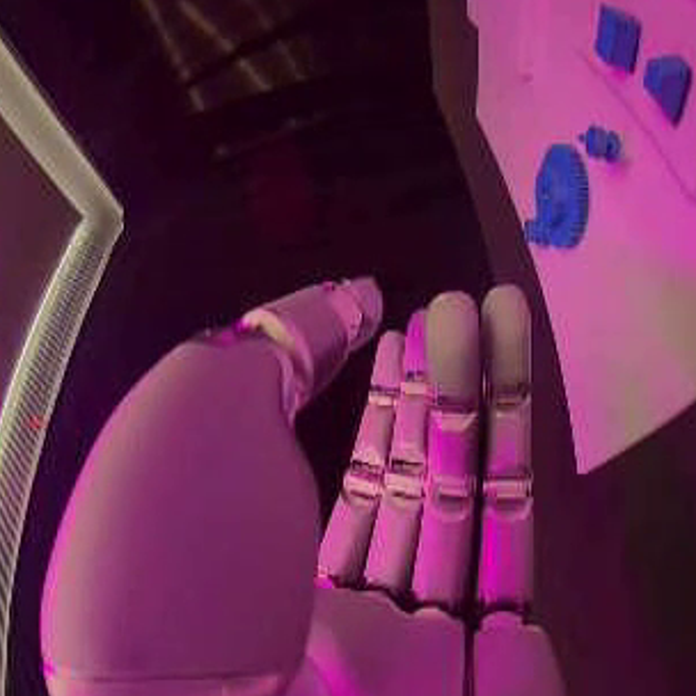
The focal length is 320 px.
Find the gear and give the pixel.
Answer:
[562,200]

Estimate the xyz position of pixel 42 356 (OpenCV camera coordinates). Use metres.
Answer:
(-1.525, -0.031, 1.069)

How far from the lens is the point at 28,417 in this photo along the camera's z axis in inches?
37.46

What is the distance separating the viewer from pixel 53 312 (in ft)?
3.786

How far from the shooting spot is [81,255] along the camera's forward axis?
1.333 meters

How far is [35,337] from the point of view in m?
1.039

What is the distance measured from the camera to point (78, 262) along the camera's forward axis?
1.318 metres

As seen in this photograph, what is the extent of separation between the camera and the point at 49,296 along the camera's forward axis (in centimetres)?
112.8

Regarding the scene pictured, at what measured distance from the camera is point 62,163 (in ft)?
3.877

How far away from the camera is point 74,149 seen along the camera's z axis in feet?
4.084
